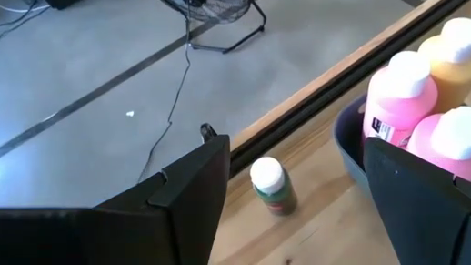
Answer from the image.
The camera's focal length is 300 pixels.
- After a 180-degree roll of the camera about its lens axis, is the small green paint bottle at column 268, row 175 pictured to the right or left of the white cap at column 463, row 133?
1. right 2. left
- 1
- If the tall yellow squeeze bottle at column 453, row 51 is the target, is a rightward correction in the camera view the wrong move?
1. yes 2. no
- 2
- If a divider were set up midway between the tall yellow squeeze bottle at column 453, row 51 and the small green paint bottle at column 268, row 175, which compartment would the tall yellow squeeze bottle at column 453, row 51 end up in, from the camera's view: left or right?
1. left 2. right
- 2
